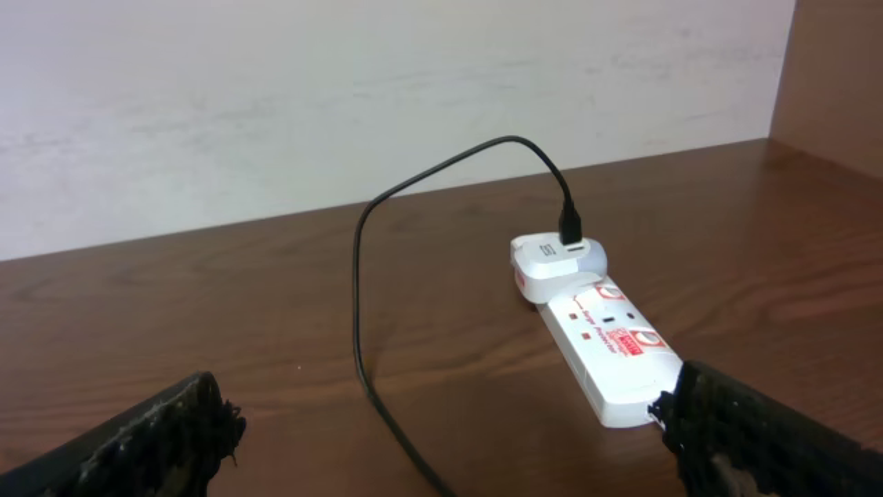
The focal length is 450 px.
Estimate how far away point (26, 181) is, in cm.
54.8
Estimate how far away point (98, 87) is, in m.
0.508
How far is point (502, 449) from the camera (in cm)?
27.2
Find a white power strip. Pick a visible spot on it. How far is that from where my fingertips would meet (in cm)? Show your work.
Where the fingertips would meet: pixel (436, 410), depth ≈ 9.5 cm
White power strip: pixel (624, 361), depth ≈ 28.8 cm
Ahead = object depth − fingertip depth = 28.8 − 9.5 = 19.3 cm
Right of the fingertips ≈ 12.1 cm
Down from the fingertips ≈ 3.9 cm
Total distance = √(ahead² + right² + down²) = √(19.3² + 12.1² + 3.9²) = 23.1 cm
